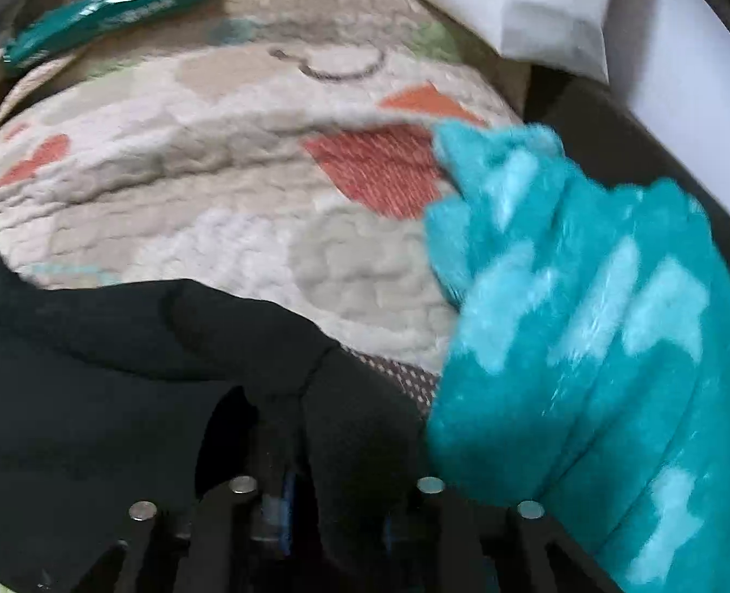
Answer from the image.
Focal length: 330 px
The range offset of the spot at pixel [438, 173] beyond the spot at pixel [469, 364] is 0.095 m.
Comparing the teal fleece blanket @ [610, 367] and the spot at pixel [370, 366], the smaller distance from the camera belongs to the teal fleece blanket @ [610, 367].
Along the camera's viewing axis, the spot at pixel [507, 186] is 0.143 m out.
